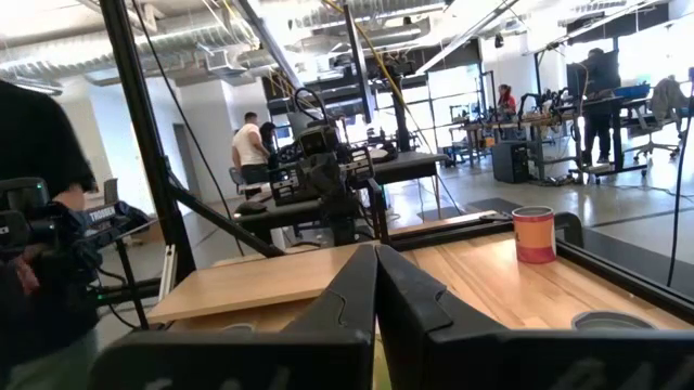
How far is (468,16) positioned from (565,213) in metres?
5.167

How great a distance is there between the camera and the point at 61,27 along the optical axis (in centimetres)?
395.4

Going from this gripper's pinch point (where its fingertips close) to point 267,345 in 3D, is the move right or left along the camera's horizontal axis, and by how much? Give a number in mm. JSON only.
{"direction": "left", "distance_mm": 18}

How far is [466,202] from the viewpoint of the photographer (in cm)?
419.1

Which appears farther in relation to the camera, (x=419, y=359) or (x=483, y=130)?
(x=483, y=130)

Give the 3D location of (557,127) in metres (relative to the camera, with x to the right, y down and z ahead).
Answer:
(2.791, -0.921, 4.555)

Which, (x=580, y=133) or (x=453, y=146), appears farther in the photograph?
(x=453, y=146)

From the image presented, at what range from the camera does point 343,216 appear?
2.465 ft

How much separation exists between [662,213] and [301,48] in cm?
454.2

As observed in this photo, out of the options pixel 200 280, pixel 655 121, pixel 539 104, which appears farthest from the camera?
pixel 539 104

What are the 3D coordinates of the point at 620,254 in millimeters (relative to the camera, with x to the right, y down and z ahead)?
(1835, 372, 2309)

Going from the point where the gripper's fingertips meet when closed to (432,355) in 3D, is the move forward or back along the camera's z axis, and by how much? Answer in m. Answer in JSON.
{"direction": "back", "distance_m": 0.051}

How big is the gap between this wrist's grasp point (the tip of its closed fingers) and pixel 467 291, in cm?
48.9

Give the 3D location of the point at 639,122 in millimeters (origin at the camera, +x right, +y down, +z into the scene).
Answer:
(3451, -876, 4070)

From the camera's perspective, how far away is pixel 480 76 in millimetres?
5183

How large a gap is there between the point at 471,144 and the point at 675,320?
5209 millimetres

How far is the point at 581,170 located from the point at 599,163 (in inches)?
11.77

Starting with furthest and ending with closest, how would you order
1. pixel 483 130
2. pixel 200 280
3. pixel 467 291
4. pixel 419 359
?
1. pixel 483 130
2. pixel 200 280
3. pixel 467 291
4. pixel 419 359

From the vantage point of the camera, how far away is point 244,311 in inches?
22.33

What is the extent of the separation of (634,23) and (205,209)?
6.207 m

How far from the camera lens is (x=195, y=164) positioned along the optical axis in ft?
16.190

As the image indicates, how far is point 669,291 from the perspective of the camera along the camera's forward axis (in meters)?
0.425

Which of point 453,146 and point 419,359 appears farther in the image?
point 453,146

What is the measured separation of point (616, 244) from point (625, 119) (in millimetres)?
2522

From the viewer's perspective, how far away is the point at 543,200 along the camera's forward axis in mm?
3759

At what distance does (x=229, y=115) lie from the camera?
17.285ft

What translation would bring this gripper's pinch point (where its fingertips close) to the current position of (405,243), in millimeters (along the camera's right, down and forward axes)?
(124, 81, 667)
